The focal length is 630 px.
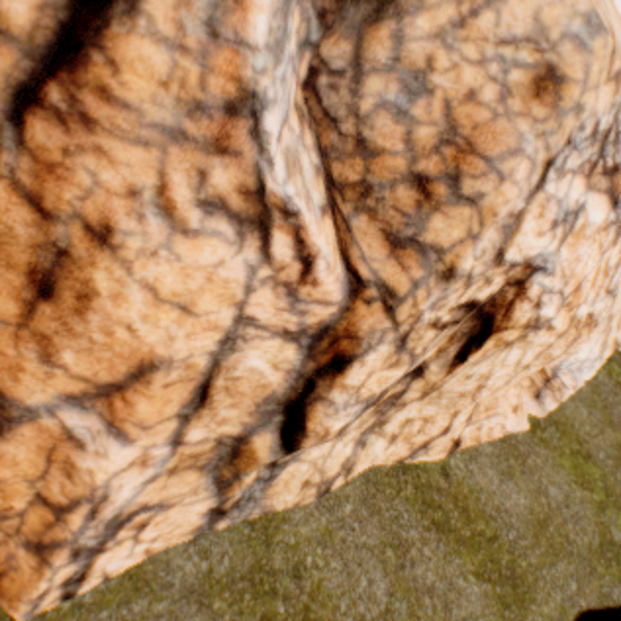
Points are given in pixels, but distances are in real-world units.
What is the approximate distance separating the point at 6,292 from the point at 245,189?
7.91ft

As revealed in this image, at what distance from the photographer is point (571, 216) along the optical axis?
734cm

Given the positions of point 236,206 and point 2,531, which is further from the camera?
point 2,531

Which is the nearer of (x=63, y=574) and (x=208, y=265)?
(x=208, y=265)

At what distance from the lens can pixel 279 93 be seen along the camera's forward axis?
5596 millimetres

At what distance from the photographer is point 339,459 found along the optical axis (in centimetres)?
919

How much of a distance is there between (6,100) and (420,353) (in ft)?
16.4

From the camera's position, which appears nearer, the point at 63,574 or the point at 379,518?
the point at 63,574

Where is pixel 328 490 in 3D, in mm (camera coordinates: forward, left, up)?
(9534, -304, -2616)

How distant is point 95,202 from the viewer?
5.62 m

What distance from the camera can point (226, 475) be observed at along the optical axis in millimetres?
7992

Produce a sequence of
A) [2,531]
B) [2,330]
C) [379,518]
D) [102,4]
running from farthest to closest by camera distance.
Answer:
[379,518]
[2,531]
[2,330]
[102,4]

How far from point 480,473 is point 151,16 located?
8.90 metres

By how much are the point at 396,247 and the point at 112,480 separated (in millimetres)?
3886

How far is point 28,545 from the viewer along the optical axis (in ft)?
24.0

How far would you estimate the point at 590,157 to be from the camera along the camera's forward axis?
7102mm

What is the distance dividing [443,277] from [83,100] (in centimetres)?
396

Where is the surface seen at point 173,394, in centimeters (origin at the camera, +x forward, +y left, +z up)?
(668, 138, -83)

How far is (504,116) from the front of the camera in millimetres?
6491

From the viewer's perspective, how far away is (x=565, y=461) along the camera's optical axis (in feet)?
38.5

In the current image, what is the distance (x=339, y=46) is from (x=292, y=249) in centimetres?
226

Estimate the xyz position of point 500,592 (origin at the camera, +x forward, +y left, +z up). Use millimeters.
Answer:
(9961, -2994, -4336)

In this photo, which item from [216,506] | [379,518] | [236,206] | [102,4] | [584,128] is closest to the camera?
[102,4]
